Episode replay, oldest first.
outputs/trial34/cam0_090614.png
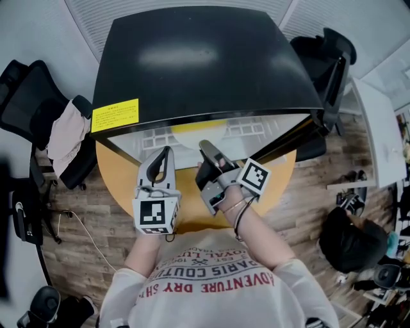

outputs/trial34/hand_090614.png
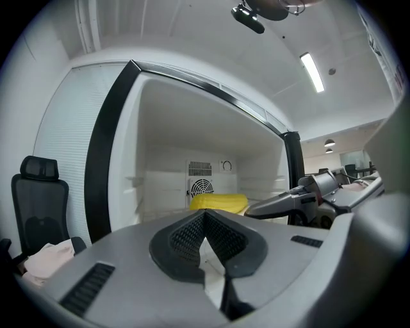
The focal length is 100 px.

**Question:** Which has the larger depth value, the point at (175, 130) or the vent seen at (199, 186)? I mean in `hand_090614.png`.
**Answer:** The vent seen at (199, 186).

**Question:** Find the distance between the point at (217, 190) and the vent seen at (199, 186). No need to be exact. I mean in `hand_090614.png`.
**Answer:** 0.07 metres.

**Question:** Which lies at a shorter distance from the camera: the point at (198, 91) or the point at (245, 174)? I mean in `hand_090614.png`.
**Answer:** The point at (198, 91).

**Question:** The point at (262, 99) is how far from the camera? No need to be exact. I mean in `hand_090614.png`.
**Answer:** 1.67 metres.

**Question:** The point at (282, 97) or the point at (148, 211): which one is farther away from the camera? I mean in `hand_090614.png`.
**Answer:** The point at (282, 97).

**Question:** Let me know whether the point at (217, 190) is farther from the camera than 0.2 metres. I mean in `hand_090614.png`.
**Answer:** Yes.

